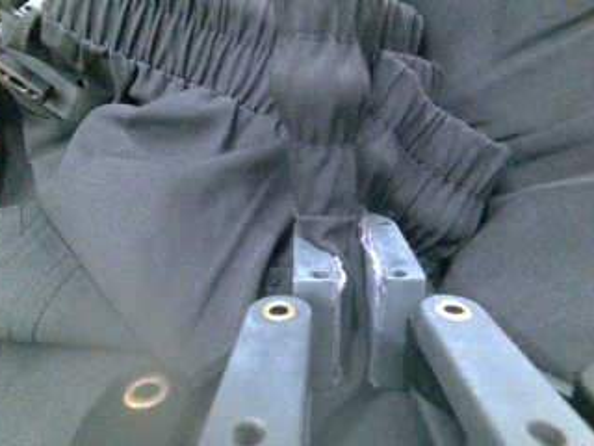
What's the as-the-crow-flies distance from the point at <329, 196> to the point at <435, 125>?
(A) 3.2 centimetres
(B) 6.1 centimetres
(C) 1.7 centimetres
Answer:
B
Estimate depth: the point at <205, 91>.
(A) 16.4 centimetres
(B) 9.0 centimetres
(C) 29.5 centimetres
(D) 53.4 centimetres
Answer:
A
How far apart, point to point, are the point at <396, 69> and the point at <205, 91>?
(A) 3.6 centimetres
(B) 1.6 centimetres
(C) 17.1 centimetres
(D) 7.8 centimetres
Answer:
D
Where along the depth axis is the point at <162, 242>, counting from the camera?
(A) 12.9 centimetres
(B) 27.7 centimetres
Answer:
A
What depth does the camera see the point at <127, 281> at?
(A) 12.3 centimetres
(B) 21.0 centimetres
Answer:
A
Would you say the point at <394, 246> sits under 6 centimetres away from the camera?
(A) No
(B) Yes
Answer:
A
